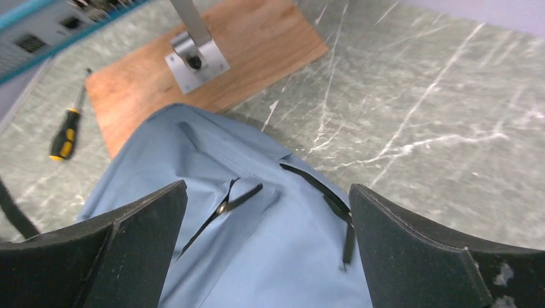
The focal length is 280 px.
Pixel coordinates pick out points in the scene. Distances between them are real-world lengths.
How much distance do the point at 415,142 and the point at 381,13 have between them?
0.851 feet

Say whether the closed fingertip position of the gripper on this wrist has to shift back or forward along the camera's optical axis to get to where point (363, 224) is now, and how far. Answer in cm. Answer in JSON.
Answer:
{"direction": "back", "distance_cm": 2.6}

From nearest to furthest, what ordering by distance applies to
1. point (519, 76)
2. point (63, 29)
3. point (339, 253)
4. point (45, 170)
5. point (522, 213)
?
point (63, 29), point (339, 253), point (522, 213), point (519, 76), point (45, 170)

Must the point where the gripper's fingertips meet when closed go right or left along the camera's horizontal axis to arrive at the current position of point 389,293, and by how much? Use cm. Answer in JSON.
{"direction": "right", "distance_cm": 4.4}

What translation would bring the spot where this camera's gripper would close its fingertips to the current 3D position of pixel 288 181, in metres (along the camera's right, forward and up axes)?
(0.019, 0.191, -0.017)

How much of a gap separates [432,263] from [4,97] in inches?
32.85

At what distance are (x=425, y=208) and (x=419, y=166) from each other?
64 millimetres

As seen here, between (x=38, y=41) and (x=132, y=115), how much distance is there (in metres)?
0.305

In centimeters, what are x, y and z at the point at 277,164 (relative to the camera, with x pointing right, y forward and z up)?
(0.0, 35.8, -1.5)

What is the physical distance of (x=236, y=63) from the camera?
1.696ft

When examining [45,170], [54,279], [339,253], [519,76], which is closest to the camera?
[54,279]

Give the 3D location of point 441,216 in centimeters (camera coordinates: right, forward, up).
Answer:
(24.1, 40.7, -9.4)

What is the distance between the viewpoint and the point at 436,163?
1.409 ft

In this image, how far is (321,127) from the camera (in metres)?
0.473

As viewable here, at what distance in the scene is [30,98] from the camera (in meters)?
0.579

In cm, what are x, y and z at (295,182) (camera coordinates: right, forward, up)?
(2.2, 34.0, -3.6)

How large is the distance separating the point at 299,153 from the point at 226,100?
0.535 feet

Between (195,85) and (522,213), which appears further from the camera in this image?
(195,85)

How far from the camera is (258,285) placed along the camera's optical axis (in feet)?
1.058

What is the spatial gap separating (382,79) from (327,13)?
0.568 ft

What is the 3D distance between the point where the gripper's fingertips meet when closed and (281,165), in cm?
20.8

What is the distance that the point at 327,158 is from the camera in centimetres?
45.6

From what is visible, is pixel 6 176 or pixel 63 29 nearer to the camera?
pixel 63 29

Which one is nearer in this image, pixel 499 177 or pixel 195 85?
pixel 499 177

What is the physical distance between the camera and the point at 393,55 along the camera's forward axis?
492 millimetres

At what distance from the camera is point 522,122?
0.429m

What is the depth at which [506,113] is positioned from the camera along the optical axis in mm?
436
